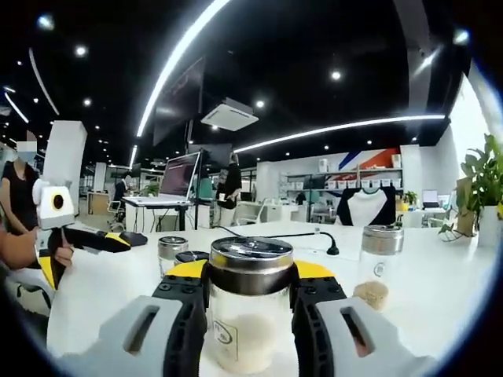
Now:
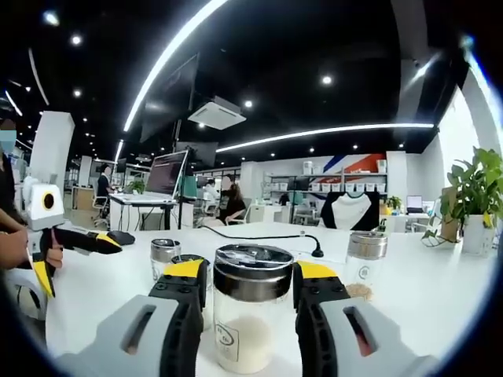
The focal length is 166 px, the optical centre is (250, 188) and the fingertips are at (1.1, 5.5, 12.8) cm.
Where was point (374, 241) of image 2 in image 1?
[389, 234]
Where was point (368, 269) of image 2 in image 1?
[384, 266]
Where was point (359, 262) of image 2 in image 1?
[374, 259]
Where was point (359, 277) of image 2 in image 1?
[374, 275]
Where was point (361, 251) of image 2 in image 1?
[375, 246]
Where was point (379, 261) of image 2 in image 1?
[395, 256]
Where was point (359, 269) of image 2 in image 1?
[374, 266]
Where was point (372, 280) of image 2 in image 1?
[387, 278]
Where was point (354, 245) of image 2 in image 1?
[368, 239]
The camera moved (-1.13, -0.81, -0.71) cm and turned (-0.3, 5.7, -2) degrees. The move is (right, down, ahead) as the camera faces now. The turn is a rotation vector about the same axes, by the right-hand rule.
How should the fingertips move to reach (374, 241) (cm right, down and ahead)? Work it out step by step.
Match in image 1: (389, 234)
Lens distortion: too large to triangulate
Estimated depth ≈ 13.9 cm
Right of the camera ≈ 13.8 cm
Down from the camera ≈ 5.9 cm
Offset = (right, down, depth) - fingertips = (13.8, 5.9, 13.9) - (1.1, 5.5, 12.8) = (12.7, 0.4, 1.1) cm
Between the fingers? no
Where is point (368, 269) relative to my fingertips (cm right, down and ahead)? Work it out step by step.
Match in image 1: (384, 266)
Lens distortion: too large to triangulate
Estimated depth ≈ 13.8 cm
Right of the camera ≈ 13.8 cm
Down from the camera ≈ 9.5 cm
Offset = (right, down, depth) - fingertips = (13.8, 9.5, 13.8) - (1.1, 5.5, 12.8) = (12.7, 4.0, 1.0) cm
Between the fingers? no
